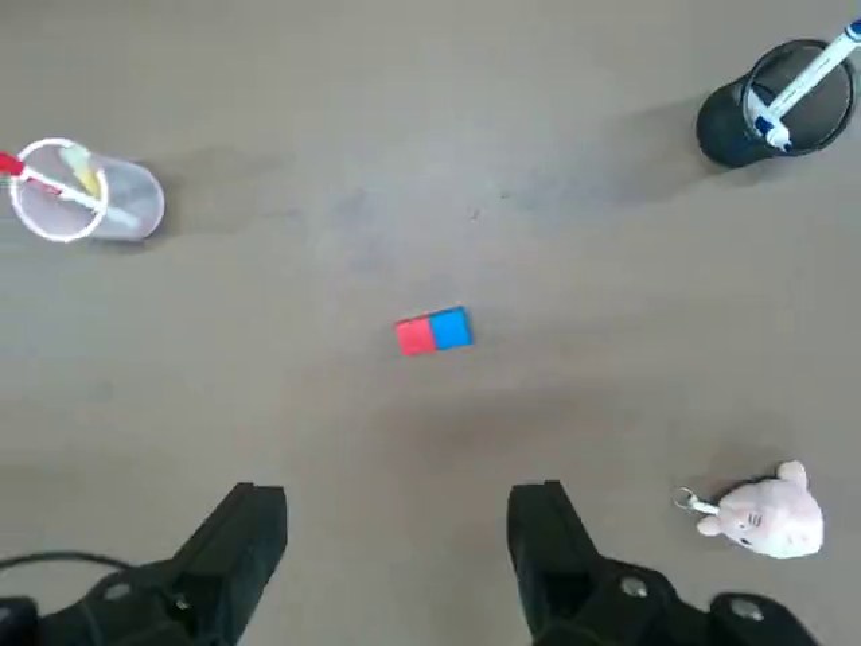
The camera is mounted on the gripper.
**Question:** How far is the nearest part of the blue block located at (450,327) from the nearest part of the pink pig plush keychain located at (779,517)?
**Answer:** ~0.285 metres

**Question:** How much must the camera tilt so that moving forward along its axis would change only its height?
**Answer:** ~8 deg

